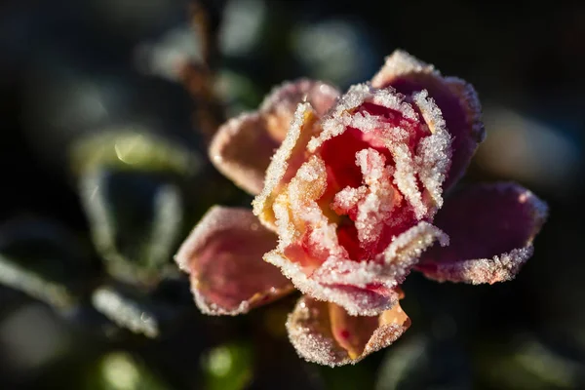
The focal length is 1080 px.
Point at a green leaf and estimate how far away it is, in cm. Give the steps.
Location: (132, 153)
Edges: (71, 150), (199, 158)
Span in the image = sqrt((199 - 71)^2 + (158 - 150)^2) = 128 px
True span ≈ 2.4 cm
Distance from the camera = focal length * true span / span in the image = 1080 * 2.4 / 128 = 20.2 cm
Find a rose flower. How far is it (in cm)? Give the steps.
Location: (354, 209)
Edges: (181, 267), (518, 185)
Span in the image = sqrt((518 - 181)^2 + (267 - 185)^2) = 347 px
True span ≈ 4.4 cm
Distance from the camera = focal length * true span / span in the image = 1080 * 4.4 / 347 = 13.7 cm
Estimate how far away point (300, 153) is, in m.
0.136
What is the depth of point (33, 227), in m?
0.181
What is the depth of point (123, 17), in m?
0.269
